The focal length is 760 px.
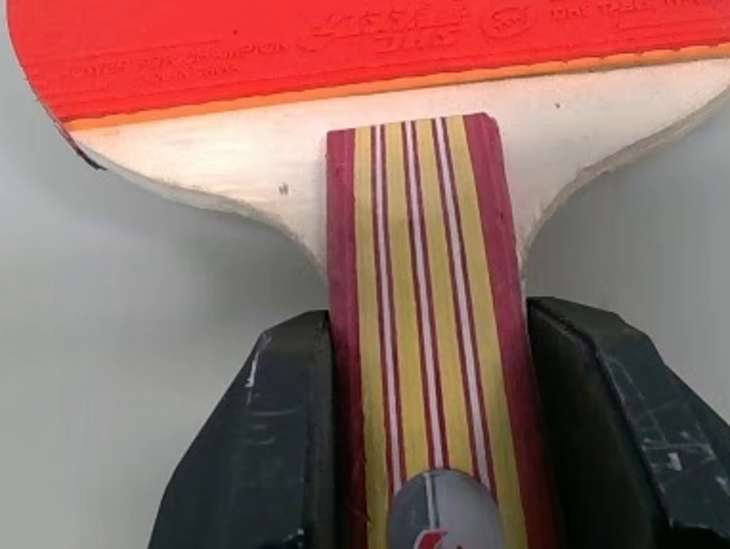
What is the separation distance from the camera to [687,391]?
0.072 m

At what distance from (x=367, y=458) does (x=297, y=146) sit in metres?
0.053

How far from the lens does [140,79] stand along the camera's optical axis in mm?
126

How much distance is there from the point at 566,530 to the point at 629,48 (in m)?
0.076

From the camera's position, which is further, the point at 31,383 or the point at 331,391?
the point at 31,383

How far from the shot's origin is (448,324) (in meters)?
0.091

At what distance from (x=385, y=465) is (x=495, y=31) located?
0.074 m

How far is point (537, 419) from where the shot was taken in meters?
0.085

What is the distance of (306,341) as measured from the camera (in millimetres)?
85

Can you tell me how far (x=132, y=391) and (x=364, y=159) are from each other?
5.8 centimetres

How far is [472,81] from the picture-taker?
0.118 meters

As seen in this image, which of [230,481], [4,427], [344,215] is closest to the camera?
[230,481]

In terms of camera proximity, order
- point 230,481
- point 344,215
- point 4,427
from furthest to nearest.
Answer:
1. point 4,427
2. point 344,215
3. point 230,481

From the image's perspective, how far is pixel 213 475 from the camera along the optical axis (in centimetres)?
6.6

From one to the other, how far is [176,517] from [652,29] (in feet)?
0.333

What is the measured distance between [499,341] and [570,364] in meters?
0.011

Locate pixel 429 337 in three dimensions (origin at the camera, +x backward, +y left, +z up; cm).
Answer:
(-9.0, -0.7, -0.7)

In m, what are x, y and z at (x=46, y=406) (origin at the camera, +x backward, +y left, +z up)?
(-0.131, 0.056, -0.023)

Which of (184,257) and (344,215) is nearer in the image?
(344,215)

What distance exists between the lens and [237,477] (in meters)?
0.065

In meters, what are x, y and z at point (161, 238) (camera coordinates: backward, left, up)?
(-0.149, 0.040, 0.007)

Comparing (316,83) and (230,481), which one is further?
(316,83)

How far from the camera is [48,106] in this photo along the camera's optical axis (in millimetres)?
128
